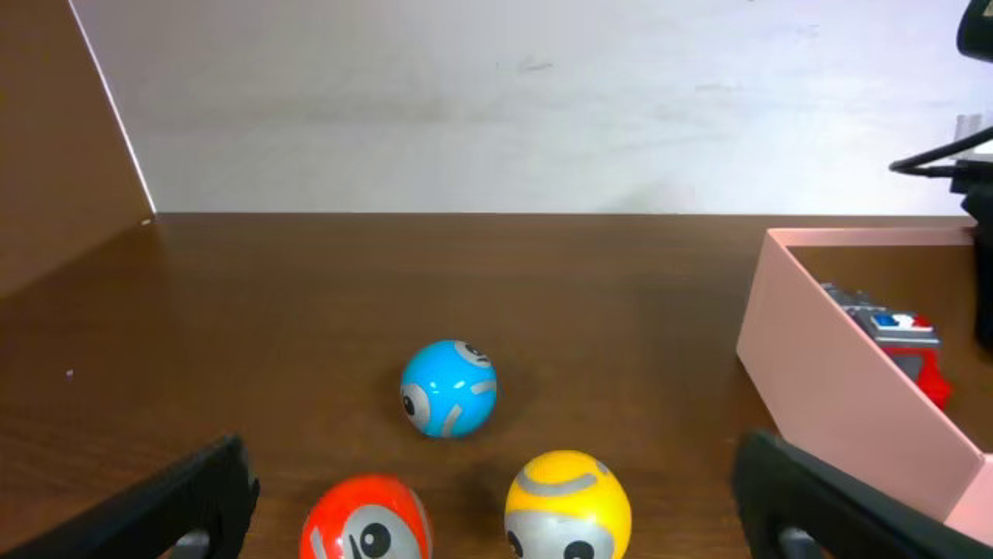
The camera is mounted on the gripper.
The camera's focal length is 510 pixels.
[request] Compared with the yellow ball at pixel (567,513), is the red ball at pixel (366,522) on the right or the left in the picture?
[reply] left
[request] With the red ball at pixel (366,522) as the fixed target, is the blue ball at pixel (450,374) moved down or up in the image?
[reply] down
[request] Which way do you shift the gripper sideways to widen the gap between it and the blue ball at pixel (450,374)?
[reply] right
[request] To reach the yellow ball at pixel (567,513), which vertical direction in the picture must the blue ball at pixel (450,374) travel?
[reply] down
